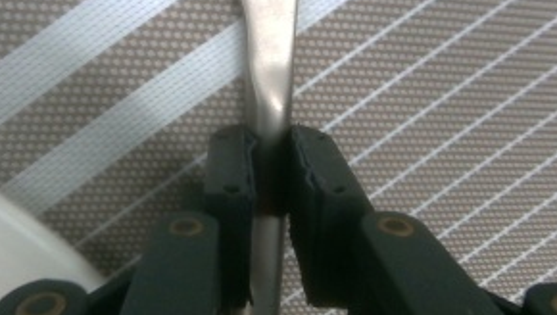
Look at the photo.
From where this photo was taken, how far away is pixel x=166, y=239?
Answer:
2.5 in.
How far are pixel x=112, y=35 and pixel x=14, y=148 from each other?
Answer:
1.5 in.
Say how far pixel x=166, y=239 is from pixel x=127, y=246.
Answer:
2.1 in.
